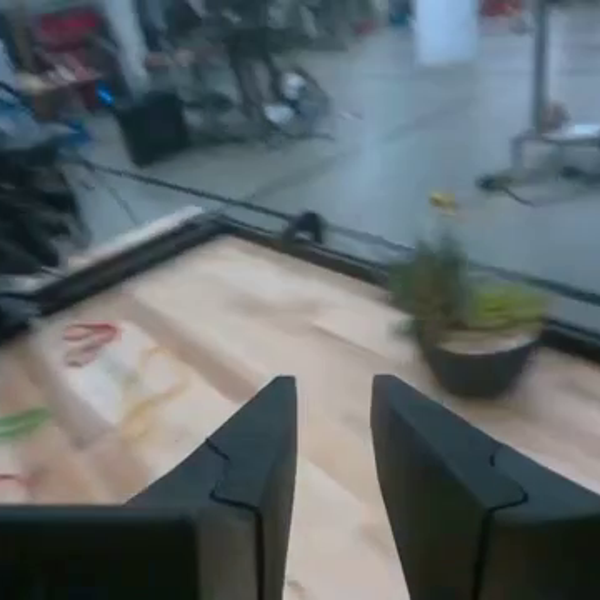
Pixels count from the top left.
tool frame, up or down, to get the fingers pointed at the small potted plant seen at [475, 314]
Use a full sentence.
For pointing at the small potted plant seen at [475, 314], the required vertical shift in gripper coordinates is down.
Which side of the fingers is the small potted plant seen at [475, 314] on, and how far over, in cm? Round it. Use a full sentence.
The lateral shift required before the jaws line up with the small potted plant seen at [475, 314] is 13 centimetres to the right.
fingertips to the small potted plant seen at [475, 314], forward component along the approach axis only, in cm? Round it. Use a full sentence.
Moving straight along its axis, the tool tip reaches the level of the small potted plant seen at [475, 314] after 28 centimetres.
